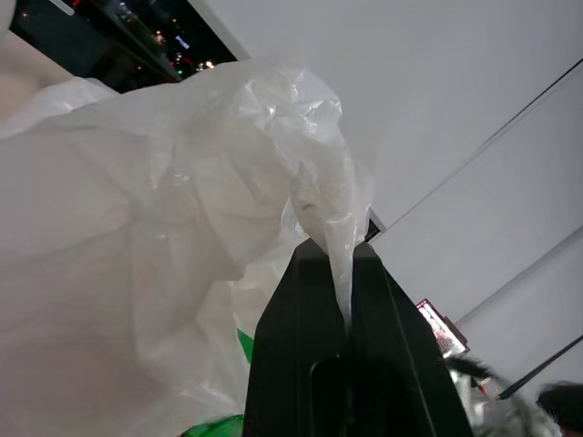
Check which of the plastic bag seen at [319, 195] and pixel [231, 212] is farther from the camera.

That's pixel [231, 212].

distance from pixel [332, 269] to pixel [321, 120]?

3.9 centimeters

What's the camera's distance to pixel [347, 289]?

About 6.9 centimeters from the camera.

